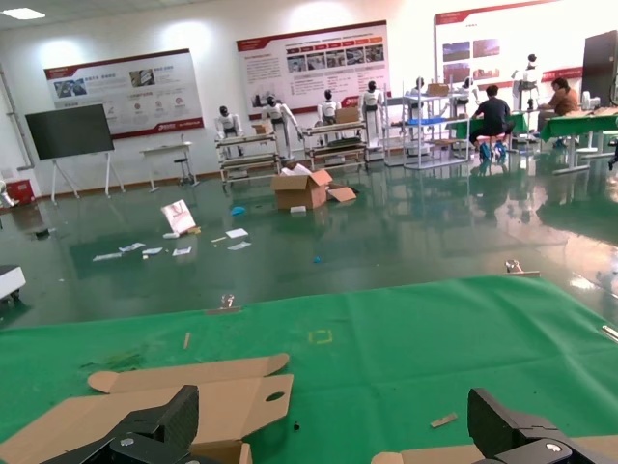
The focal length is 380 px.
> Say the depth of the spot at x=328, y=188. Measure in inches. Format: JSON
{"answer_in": 190.4}
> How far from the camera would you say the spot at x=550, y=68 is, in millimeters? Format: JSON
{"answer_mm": 5756}
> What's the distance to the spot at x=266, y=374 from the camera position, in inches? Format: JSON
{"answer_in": 21.6}
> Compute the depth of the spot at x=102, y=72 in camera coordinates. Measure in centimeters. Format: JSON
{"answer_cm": 586.8}
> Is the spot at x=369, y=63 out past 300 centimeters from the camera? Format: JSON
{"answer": true}
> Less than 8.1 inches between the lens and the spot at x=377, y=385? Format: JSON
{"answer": false}
